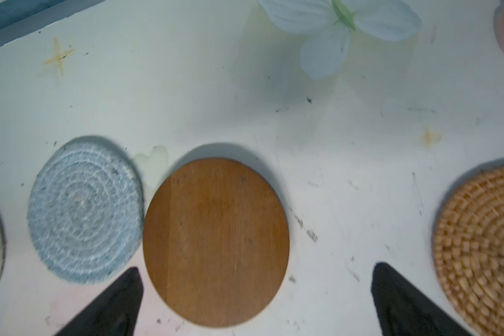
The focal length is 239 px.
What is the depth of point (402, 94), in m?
0.171
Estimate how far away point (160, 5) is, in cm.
21.1
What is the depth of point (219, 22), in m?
0.200
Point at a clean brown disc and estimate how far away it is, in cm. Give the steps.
Position in the image: (216, 242)
Edge pixels: (143, 239), (289, 244)
Size in pixels = √((289 − 143)² + (244 − 239)²) = 146 px
True size ≈ 11.1 cm
Distance from the camera = focal length × true size / size in pixels = 239 × 11.1 / 146 = 18.2 cm
